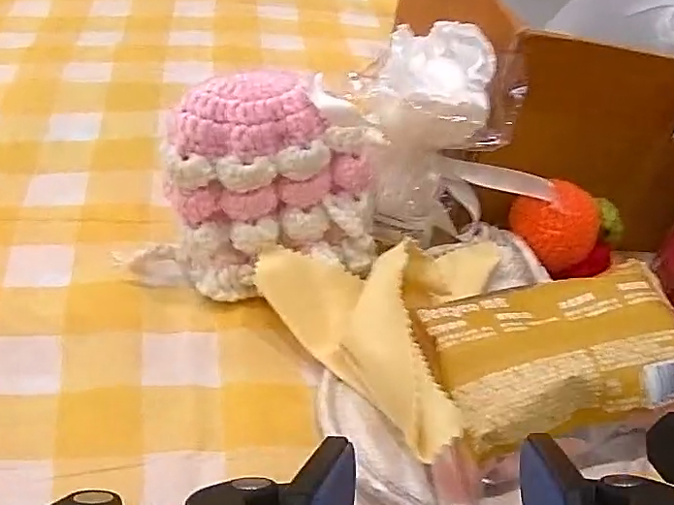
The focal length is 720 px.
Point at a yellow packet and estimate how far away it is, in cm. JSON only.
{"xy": [558, 357], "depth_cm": 25.0}
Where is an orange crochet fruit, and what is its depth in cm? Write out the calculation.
Position in the image: (562, 234)
Endpoints: (530, 246), (588, 194)
Apparent span = √((588 - 530)² + (246 - 194)²) = 78 px
True span ≈ 3.5 cm
Depth = focal length × true span / apparent span = 720 × 3.5 / 78 = 32.3 cm
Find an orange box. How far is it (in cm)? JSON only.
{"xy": [600, 111], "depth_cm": 31.1}
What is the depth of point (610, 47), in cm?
28.9
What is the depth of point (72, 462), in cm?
21.7
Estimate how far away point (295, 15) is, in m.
0.501
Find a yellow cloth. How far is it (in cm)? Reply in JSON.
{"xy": [352, 326], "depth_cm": 25.2}
